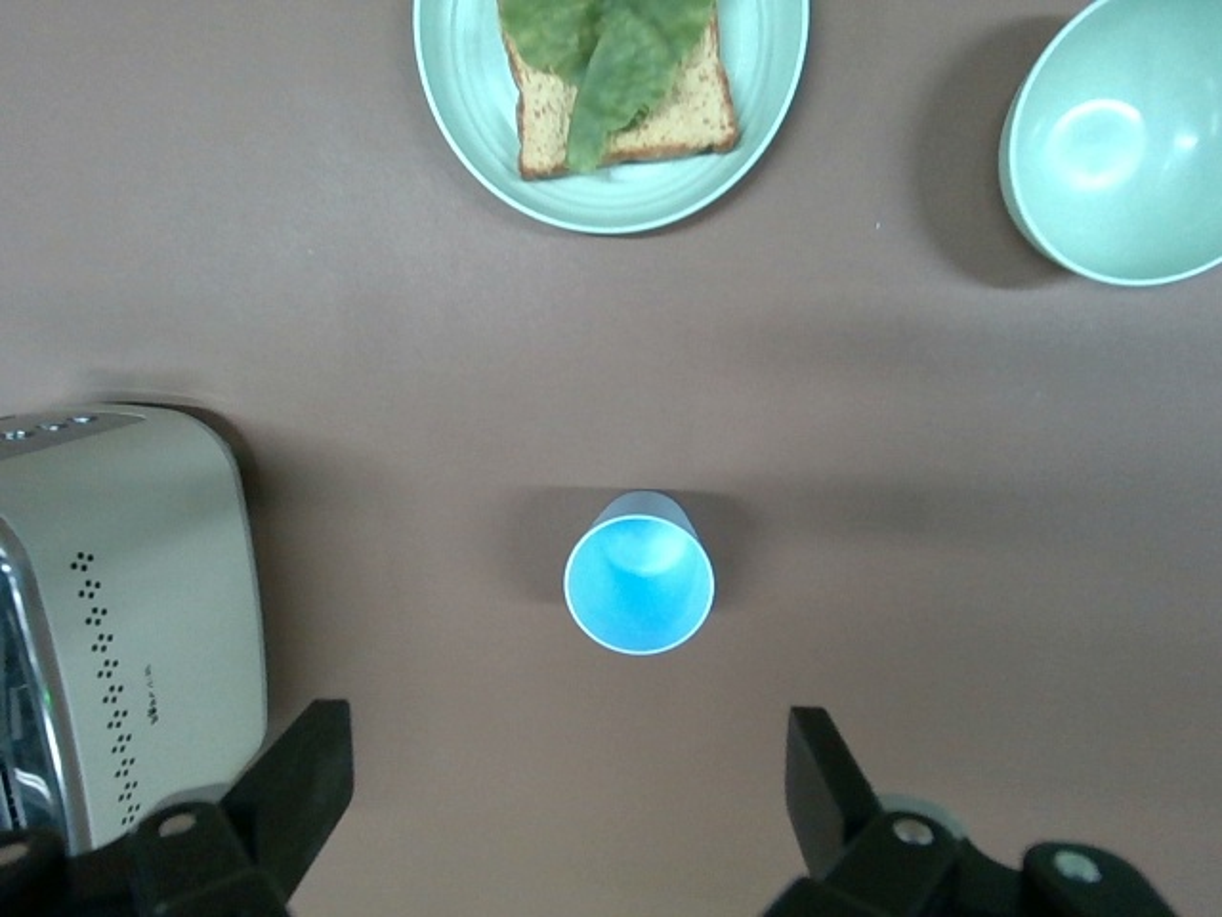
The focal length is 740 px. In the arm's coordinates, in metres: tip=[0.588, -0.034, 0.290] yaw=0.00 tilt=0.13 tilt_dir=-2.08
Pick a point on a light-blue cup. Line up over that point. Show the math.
Light-blue cup: pixel (638, 574)
Spot straight below the gripper: (631, 470)
Error right in the picture ≈ 0.004 m
Error up in the picture ≈ -0.065 m
Picture right, in the arm's axes = (cos(yaw), sin(yaw)) = (cos(0.00), sin(0.00)) = (1.000, 0.000)
Picture up, in the arm's axes = (-sin(yaw), cos(yaw)) = (0.000, 1.000)
Move = error right × picture right + error up × picture up = 0.004 × (1.000, 0.000) + (-0.065) × (0.000, 1.000) = (0.004, -0.065) m
New position = tip + move = (0.588, -0.034) + (0.004, -0.065) = (0.592, -0.099) m
Distance to move = √(0.004² + (-0.065)²) = 0.065 m
Lined up already (within 0.02 m)? 0.065 ≥ 0.02, so no
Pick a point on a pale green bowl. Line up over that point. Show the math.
Pale green bowl: pixel (1114, 125)
Spot straight below the gripper: (631, 470)
Error right in the picture ≈ 0.251 m
Error up in the picture ≈ 0.186 m
Picture right, in the arm's axes = (cos(yaw), sin(yaw)) = (cos(0.00), sin(0.00)) = (1.000, 0.000)
Picture up, in the arm's axes = (-sin(yaw), cos(yaw)) = (0.000, 1.000)
Move = error right × picture right + error up × picture up = 0.251 × (1.000, 0.000) + 0.186 × (0.000, 1.000) = (0.251, 0.186) m
New position = tip + move = (0.588, -0.034) + (0.251, 0.186) = (0.839, 0.152) m
Distance to move = √(0.251² + 0.186²) = 0.312 m
Lined up already (within 0.02 m)? 0.312 ≥ 0.02, so no
